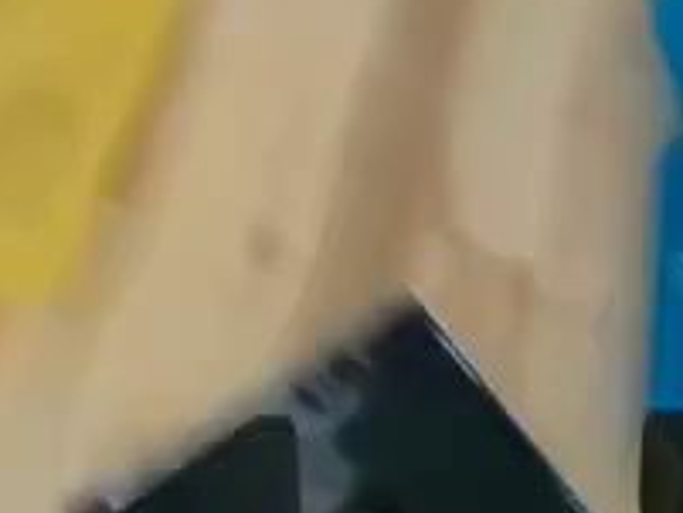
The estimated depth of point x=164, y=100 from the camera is 42.0 cm.
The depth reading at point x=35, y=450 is 34.9 cm.
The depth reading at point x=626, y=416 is 39.8 cm.
